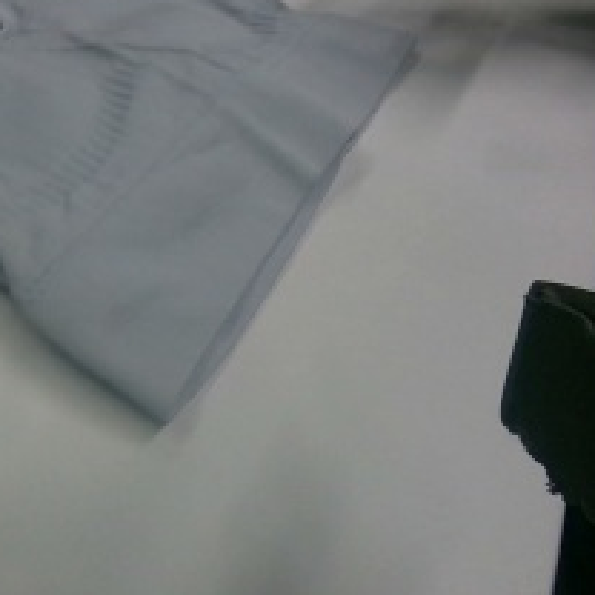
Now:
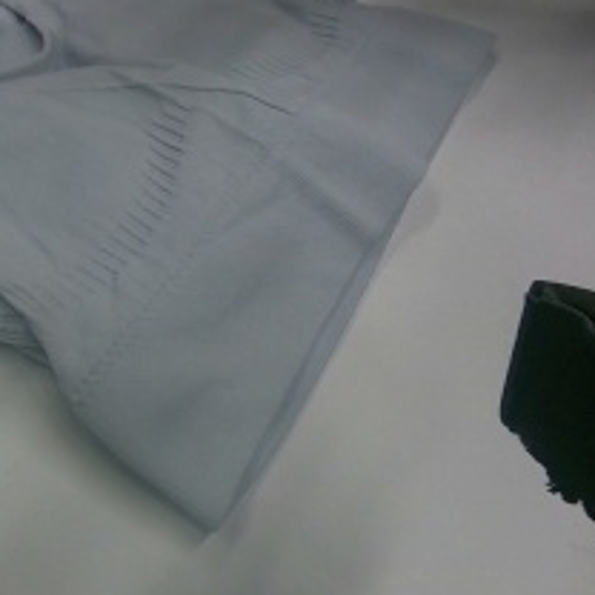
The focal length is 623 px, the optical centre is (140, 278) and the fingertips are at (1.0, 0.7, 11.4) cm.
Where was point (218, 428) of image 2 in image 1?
[168, 330]
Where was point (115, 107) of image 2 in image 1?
[69, 63]
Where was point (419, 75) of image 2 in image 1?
[350, 64]
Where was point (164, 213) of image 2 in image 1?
[114, 147]
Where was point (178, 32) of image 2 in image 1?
[128, 22]
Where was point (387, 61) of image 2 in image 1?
[322, 52]
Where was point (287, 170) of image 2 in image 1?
[231, 117]
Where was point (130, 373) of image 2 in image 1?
[82, 276]
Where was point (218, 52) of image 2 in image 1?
[165, 34]
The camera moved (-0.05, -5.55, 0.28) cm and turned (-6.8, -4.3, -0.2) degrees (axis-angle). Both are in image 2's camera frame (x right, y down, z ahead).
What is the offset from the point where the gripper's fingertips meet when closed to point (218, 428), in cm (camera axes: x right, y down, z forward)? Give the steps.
Match in image 1: (168, 330)
Lens distortion: small
Without the rotation = (168, 330) rotated by (6.8, 4.3, 0.2) degrees = (215, 256)
Parallax in y = 256 - 428 = -172 px
Pixels from centre = 256 - 278 = -22 px
Depth = (focal length × move down - pixels from centre × move ahead) / parallax = (623 × (-5.55) - (-22) × 0.28) / (-172) = (-3457.65 - (-6.16)) / (-172) = -3451.49 / (-172) = 20.1 cm
Right of the camera = (x - centre x) × depth / focal length = (218 - 140) × 20.1 / 623 = 2.5 cm
Down from the camera = (y - centre y) × depth / focal length = (428 - 278) × 20.1 / 623 = 4.8 cm
Offset = (right, down, depth) - fingertips = (2.5, 4.8, 20.1) - (1.0, 0.7, 11.4) = (1.5, 4.1, 8.7) cm
Between the fingers? no
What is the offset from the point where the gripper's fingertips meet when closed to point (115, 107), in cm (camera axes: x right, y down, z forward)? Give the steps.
Match in image 1: (69, 63)
Lens distortion: small
Without the rotation = (69, 63) rotated by (6.8, 4.3, 0.2) degrees = (115, -22)
Parallax in y = -22 - 107 = -129 px
Pixels from centre = -22 - 278 = -300 px
Depth = (focal length × move down - pixels from centre × move ahead) / parallax = (623 × (-5.55) - (-300) × 0.28) / (-129) = (-3457.65 - (-84)) / (-129) = -3373.65 / (-129) = 26.2 cm
Right of the camera = (x - centre x) × depth / focal length = (115 - 140) × 26.2 / 623 = -1.1 cm
Down from the camera = (y - centre y) × depth / focal length = (107 - 278) × 26.2 / 623 = -7.2 cm
Offset = (right, down, depth) - fingertips = (-1.1, -7.2, 26.2) - (1.0, 0.7, 11.4) = (-2.1, -7.9, 14.8) cm
Between the fingers? no
